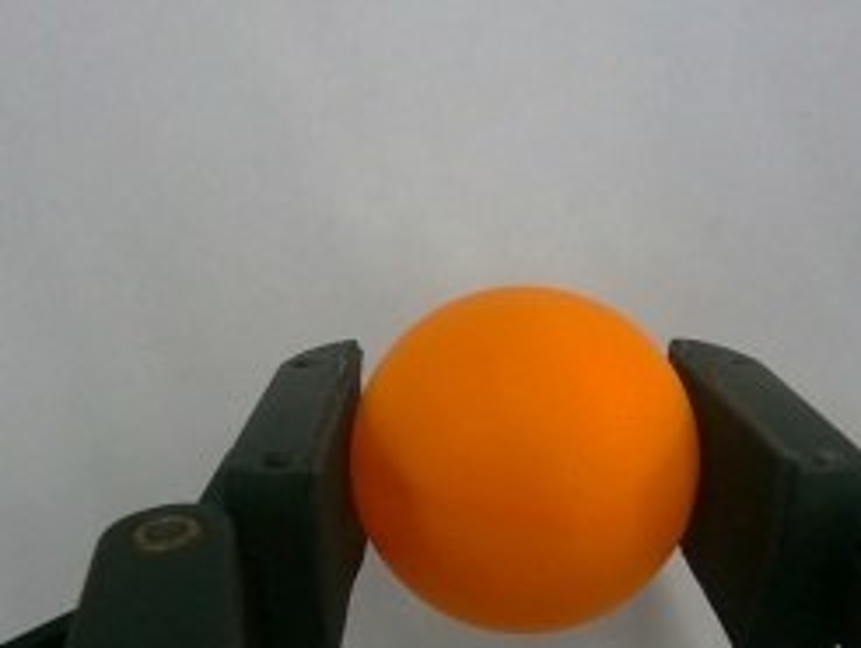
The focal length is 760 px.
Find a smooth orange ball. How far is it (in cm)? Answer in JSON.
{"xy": [526, 446], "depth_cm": 8.7}
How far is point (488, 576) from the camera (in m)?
0.090
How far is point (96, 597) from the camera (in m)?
0.065
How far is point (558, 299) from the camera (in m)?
0.097
